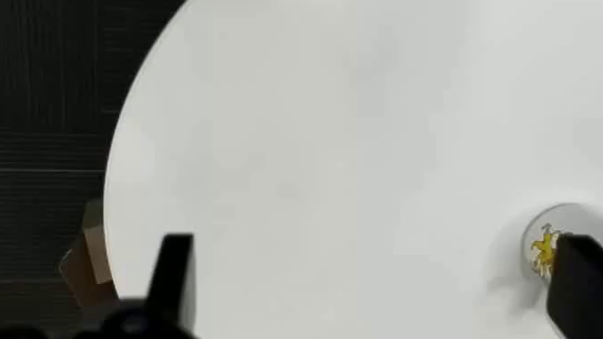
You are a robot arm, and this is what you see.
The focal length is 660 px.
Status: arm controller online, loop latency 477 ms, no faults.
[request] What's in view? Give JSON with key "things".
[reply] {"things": ["round white table", "white round object with a yellow design", "brown boxlike object", "dark floor", "black gripper fingers"]}
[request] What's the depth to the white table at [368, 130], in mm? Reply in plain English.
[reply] It's 592 mm away.
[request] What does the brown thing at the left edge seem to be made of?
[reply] Probably cardboard
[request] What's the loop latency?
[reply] 477 ms
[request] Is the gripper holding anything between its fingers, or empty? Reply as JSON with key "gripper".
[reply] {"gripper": "empty"}
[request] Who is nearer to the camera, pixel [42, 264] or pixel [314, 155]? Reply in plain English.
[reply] Pixel [314, 155] is closer.
